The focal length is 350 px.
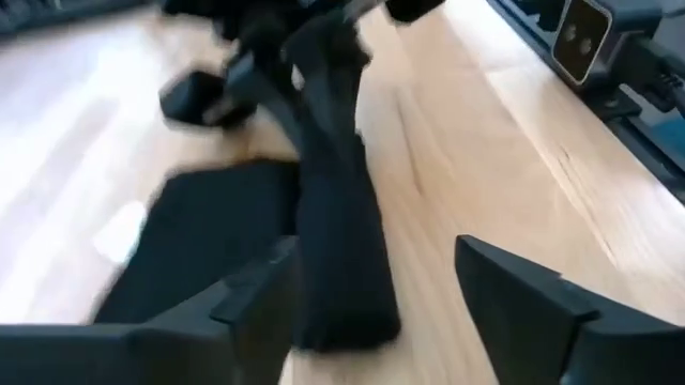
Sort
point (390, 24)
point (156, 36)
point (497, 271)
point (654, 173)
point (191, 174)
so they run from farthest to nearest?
point (156, 36), point (390, 24), point (191, 174), point (654, 173), point (497, 271)

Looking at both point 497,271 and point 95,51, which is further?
point 95,51

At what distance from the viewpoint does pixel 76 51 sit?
488mm

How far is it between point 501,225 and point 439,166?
0.056m

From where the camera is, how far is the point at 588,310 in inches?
2.37

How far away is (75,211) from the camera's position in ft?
0.827

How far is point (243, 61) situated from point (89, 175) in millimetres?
176

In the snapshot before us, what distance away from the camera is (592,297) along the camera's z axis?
6.6 centimetres

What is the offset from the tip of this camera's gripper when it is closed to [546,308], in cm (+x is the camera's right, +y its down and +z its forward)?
(2.8, 0.2, -4.5)

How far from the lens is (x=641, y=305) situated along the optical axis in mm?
150

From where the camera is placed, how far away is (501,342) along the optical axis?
80mm

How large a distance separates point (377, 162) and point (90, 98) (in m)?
0.342

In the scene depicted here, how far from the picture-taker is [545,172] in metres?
0.207

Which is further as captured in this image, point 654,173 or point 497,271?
point 654,173

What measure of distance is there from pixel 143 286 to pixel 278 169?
106mm

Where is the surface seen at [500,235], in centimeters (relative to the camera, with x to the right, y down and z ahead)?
(8.3, 2.1, 18.5)

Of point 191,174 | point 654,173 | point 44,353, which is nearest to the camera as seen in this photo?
point 44,353

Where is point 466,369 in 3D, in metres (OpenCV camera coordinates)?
(0.051, 0.073, 0.146)

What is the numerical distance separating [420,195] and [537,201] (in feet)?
0.215

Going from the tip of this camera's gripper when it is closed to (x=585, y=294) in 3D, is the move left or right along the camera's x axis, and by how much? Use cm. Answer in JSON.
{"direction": "right", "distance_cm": 3.7}

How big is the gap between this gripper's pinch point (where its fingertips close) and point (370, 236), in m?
0.073

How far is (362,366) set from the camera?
153 mm

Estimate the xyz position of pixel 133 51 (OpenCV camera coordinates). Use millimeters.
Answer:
(-279, -192, 452)

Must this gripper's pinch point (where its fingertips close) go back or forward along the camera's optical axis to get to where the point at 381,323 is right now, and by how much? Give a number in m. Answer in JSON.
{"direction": "forward", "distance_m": 0.044}

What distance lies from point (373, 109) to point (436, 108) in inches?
1.93

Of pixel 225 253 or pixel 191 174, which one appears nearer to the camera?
pixel 225 253

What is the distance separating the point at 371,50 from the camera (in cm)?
34.5
